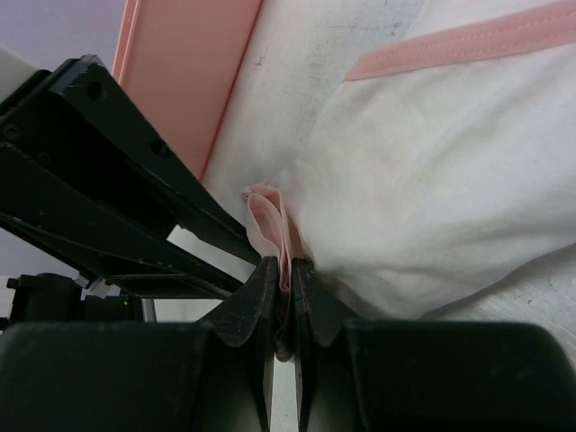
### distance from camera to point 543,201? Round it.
~7 centimetres

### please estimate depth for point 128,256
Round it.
~15 centimetres

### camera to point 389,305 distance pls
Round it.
~11 centimetres

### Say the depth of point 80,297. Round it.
~46 centimetres

